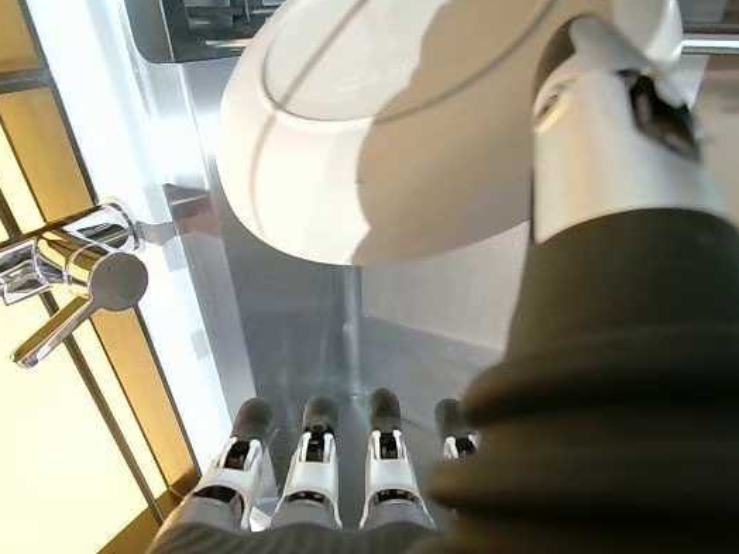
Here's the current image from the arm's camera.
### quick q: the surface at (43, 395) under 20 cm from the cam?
nope

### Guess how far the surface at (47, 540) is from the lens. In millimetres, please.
around 429 mm

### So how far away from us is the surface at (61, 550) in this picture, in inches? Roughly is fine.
around 17 in

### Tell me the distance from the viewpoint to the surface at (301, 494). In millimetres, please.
around 93 mm

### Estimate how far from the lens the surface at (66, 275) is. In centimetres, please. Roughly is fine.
around 27 cm

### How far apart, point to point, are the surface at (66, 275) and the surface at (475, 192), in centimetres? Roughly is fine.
around 27 cm

